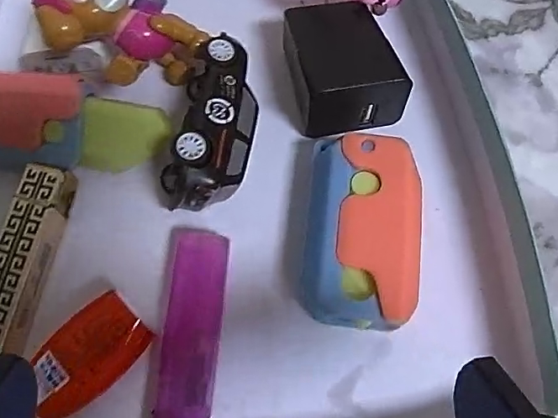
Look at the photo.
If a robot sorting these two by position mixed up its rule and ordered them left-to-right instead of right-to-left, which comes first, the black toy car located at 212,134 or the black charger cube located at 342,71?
The black toy car

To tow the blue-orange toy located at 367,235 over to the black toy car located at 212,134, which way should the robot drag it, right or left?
Left

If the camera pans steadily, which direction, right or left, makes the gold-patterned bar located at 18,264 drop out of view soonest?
Right

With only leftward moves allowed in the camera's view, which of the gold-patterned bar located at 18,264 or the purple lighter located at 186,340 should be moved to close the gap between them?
The purple lighter

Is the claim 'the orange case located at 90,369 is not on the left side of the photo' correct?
No

